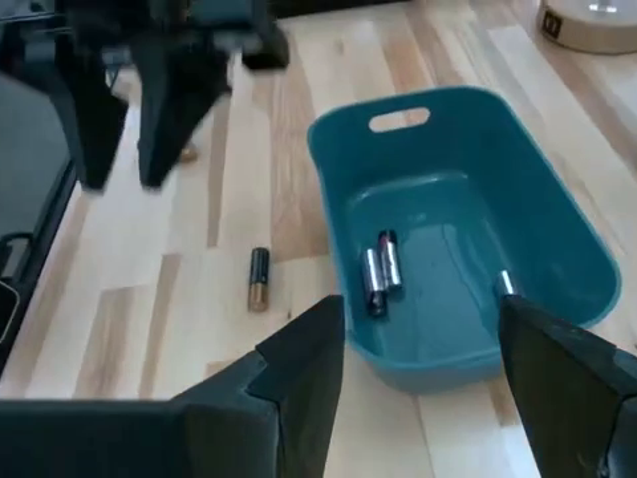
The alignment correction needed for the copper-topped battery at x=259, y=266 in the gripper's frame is 9.8cm to the left and 7.3cm down.
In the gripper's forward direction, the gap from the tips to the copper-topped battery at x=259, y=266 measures 19.6cm.
